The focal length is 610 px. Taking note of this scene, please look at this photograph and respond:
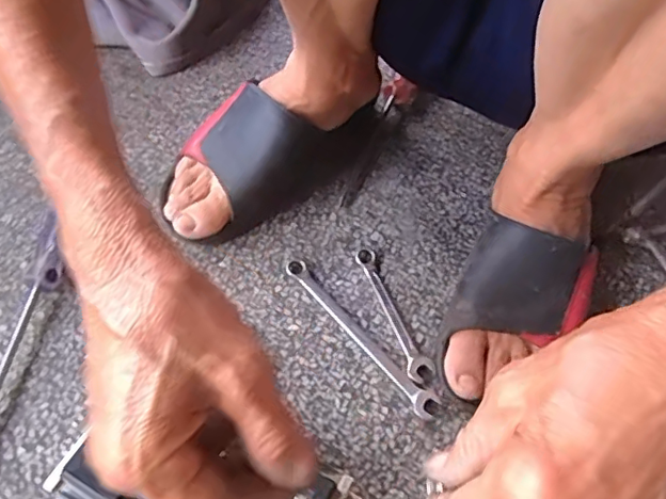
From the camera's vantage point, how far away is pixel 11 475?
383 millimetres

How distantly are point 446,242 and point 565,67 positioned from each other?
21.9 cm

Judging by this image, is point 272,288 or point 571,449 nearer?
point 571,449

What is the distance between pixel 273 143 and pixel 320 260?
0.326ft

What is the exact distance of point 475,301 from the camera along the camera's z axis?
1.350 feet

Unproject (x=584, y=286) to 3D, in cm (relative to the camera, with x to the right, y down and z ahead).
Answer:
(17.5, 2.5, 42.1)

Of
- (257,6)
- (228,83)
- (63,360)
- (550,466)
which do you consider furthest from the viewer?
(257,6)

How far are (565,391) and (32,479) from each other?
1.079 feet

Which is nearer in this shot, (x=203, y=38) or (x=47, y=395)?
(x=47, y=395)

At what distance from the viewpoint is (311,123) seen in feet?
1.566

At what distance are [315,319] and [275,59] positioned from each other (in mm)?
305

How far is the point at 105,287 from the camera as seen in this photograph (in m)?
0.220

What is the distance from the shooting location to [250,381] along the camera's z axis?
0.737 feet

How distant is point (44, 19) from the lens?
9.48 inches

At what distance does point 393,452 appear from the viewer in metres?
0.404

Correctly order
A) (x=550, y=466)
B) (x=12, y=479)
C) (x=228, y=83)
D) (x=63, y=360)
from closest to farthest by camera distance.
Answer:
(x=550, y=466)
(x=12, y=479)
(x=63, y=360)
(x=228, y=83)

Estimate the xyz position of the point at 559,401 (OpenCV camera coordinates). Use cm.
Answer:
(8.0, 5.4, 21.6)

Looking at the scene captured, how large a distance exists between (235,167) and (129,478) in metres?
0.294

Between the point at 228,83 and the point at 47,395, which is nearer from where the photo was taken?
the point at 47,395

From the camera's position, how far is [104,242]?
0.220 m

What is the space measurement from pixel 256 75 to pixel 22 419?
378mm

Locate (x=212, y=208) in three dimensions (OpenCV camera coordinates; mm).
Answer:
(-92, -32, 464)

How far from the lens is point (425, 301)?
0.471m
